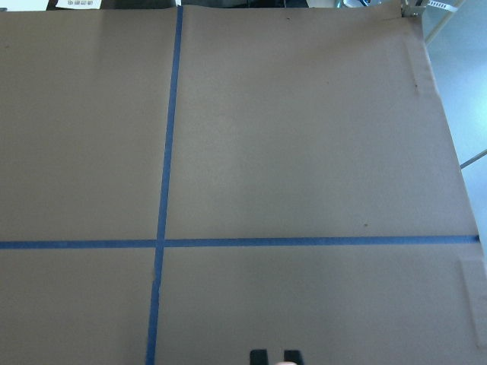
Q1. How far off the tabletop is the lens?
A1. 43.7 cm

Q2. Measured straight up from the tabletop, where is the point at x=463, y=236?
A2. 0.0 cm

